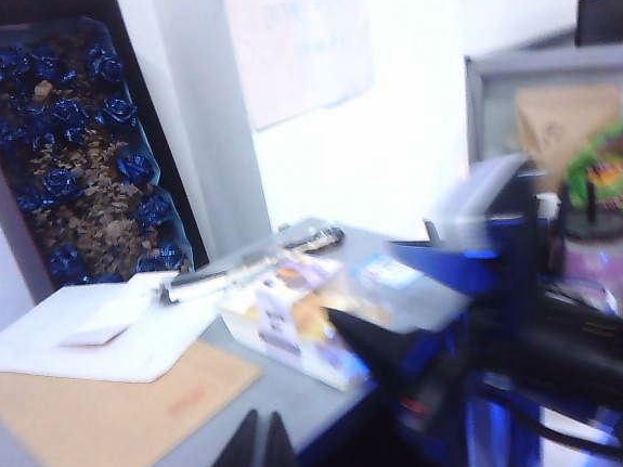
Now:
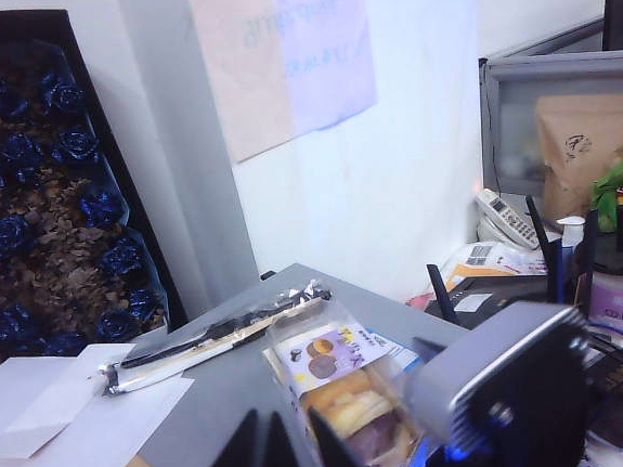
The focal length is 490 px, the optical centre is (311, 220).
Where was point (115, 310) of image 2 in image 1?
[149, 257]
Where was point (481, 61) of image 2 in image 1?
[466, 59]
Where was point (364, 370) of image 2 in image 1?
moved
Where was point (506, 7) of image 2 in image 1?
[488, 11]
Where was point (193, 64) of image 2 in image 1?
[220, 42]
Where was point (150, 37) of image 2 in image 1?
[179, 20]
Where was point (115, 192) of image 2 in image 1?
[147, 155]
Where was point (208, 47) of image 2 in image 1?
[235, 26]
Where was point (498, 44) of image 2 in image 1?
[481, 45]
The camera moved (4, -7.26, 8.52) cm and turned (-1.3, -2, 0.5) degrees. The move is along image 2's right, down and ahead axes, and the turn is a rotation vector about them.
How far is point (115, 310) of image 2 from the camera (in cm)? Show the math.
In image 1: (149, 257)
Lens distortion: small
Corrected for the turn = (149, 257) rotated by (1.3, 2, -0.5) degrees = (168, 247)
Parallax in y = 247 − 310 = -63 px
Pixels from centre = 247 − 220 = 27 px
Depth = (focal length × move down − pixels from centre × move ahead) / parallax = (490 × (-7.26) − 27 × 8.52) / (-63) = (-3557.4 − 230.04) / (-63) = -3787.44 / (-63) = 60.1 cm
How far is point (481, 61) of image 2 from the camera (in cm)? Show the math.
In image 1: (466, 59)
Lens distortion: small
Corrected for the turn = (466, 59) rotated by (1.3, 2, -0.5) degrees = (485, 43)
Parallax in y = 43 − 61 = -18 px
Pixels from centre = 43 − 220 = -177 px
Depth = (focal length × move down − pixels from centre × move ahead) / parallax = (490 × (-7.26) − (-177) × 8.52) / (-18) = (-3557.4 − (-1508.04)) / (-18) = -2049.36 / (-18) = 113.9 cm
